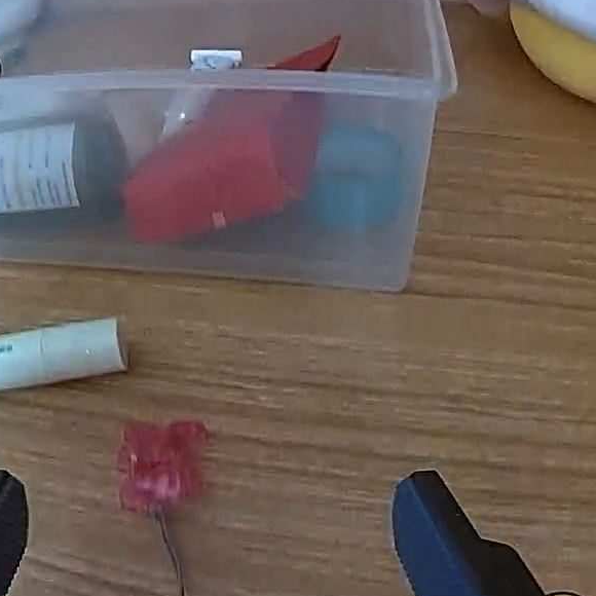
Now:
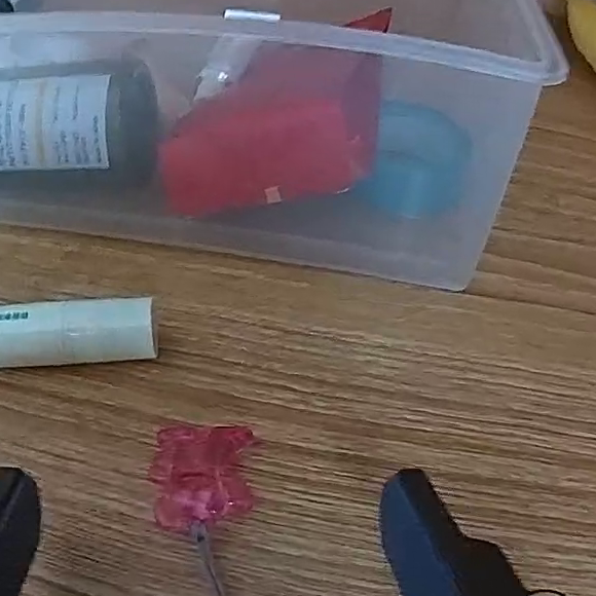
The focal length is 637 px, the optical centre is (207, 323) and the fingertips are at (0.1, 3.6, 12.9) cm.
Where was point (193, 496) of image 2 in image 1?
[153, 482]
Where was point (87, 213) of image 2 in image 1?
[66, 246]
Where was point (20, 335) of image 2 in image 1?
[8, 363]
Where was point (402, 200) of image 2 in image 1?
[346, 215]
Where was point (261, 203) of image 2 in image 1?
[210, 228]
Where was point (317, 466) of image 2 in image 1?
[265, 452]
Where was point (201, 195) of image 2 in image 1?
[160, 225]
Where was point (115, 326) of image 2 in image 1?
[89, 346]
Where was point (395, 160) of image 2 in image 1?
[340, 180]
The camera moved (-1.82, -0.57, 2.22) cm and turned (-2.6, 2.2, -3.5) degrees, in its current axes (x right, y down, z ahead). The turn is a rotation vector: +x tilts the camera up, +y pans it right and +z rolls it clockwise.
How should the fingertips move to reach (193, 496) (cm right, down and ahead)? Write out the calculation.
In image 1: (153, 482)
Lens distortion: small
Corrected for the turn = (153, 482) rotated by (2.6, -2.2, 3.5) degrees = (120, 448)
Disparity in x = 120 - 193 = -73 px
Pixels from centre = 120 - 207 = -87 px
Depth = (focal length * move right - pixels from centre * move ahead) / disparity = (637 * (-1.82) - (-87) * 2.22) / (-73) = (-1159.34 - (-193.14)) / (-73) = -966.2 / (-73) = 13.2 cm
Right of the camera = (x - centre x) * depth / focal length = (193 - 207) * 13.2 / 637 = -0.3 cm
Down from the camera = (y - centre y) * depth / focal length = (496 - 323) * 13.2 / 637 = 3.6 cm
From the fingertips = (right, down, depth) - fingertips = (-0.3, 3.6, 13.2) - (0.1, 3.6, 12.9) = (-0.4, 0.0, 0.3) cm
Between the fingers? yes
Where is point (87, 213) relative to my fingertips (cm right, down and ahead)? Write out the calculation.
In image 1: (66, 246)
Lens distortion: small
Corrected for the turn = (66, 246) rotated by (2.6, -2.2, 3.5) degrees = (45, 206)
Disparity in x = 45 - 87 = -42 px
Pixels from centre = 45 - 207 = -162 px
Depth = (focal length * move right - pixels from centre * move ahead) / disparity = (637 * (-1.82) - (-162) * 2.22) / (-42) = (-1159.34 - (-359.64)) / (-42) = -799.7 / (-42) = 19.0 cm
Right of the camera ~ -3.7 cm
Down from the camera ~ -3.4 cm
From the fingertips = (right, down, depth) - fingertips = (-3.7, -3.4, 19.0) - (0.1, 3.6, 12.9) = (-3.8, -7.0, 6.1) cm
Between the fingers? no
